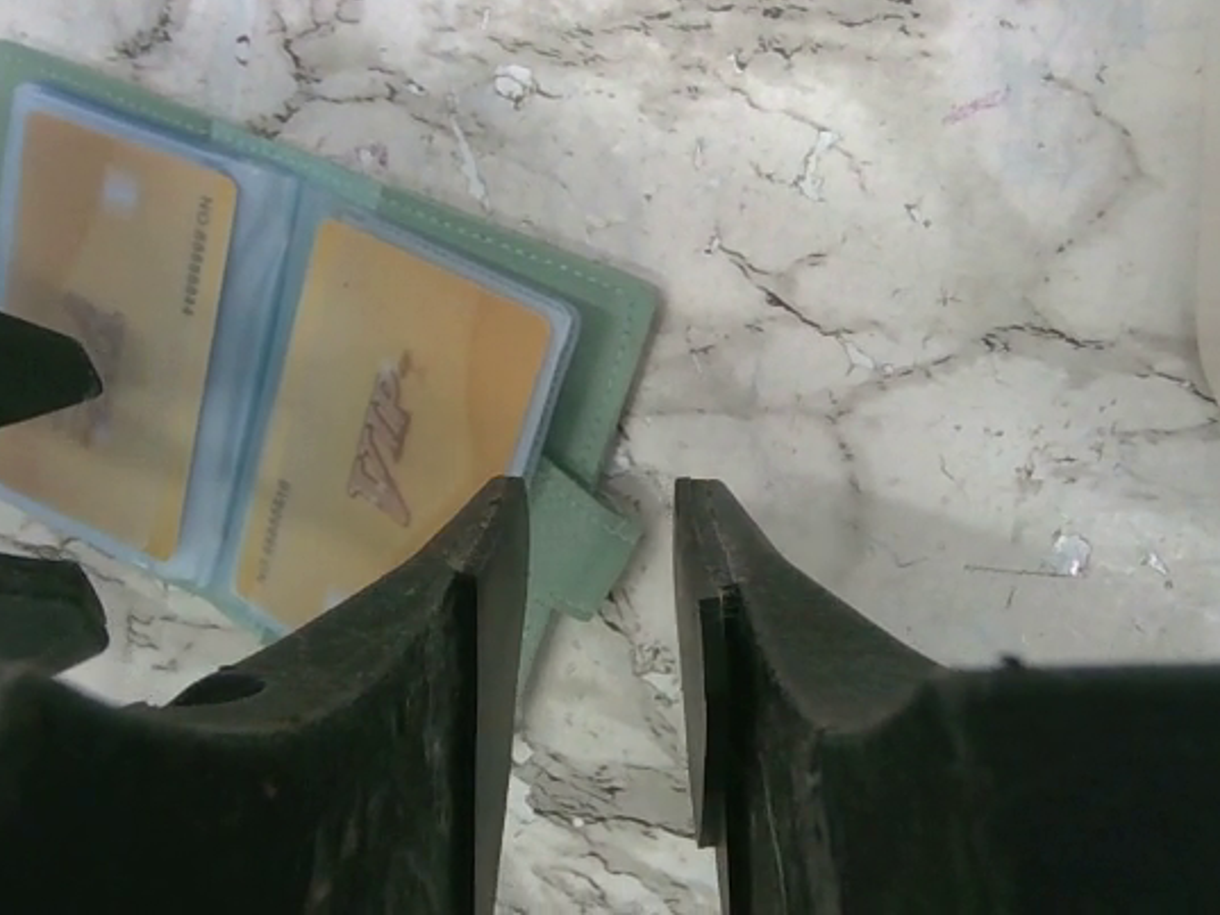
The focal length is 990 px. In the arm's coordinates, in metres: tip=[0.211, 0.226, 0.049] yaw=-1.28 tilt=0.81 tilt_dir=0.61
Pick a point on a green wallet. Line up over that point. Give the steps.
Green wallet: at (582, 530)
Going straight down, the gripper lands at: (672, 451)
Offset right in the image ≈ -0.017 m
Offset up in the image ≈ -0.016 m
Image right, in the arm's axes = (cos(yaw), sin(yaw)) = (cos(-1.28), sin(-1.28)) = (0.287, -0.958)
Image up, in the arm's axes = (-sin(yaw), cos(yaw)) = (0.958, 0.287)
Move = offset right × image right + offset up × image up = -0.017 × (0.287, -0.958) + (-0.016) × (0.958, 0.287) = (-0.020, 0.012) m
Target = tip + move = (0.211, 0.226) + (-0.020, 0.012) = (0.191, 0.238) m
Distance to move = √((-0.020)² + 0.012²) = 0.023 m
Already lined up (within 0.02 m)? 0.023 ≥ 0.02, so no
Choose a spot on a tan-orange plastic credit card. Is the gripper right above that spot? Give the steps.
Tan-orange plastic credit card: at (121, 228)
Going straight down, the gripper lands at: (672, 451)
Offset right in the image ≈ -0.113 m
Offset up in the image ≈ 0.042 m
Image right, in the arm's axes = (cos(yaw), sin(yaw)) = (cos(-1.28), sin(-1.28)) = (0.287, -0.958)
Image up, in the arm's axes = (-sin(yaw), cos(yaw)) = (0.958, 0.287)
Move = offset right × image right + offset up × image up = -0.113 × (0.287, -0.958) + 0.042 × (0.958, 0.287) = (0.008, 0.120) m
Target = tip + move = (0.211, 0.226) + (0.008, 0.120) = (0.219, 0.346) m
Distance to move = √(0.008² + 0.120²) = 0.120 m
Lined up (within 0.02 m)? 0.120 ≥ 0.02, so no
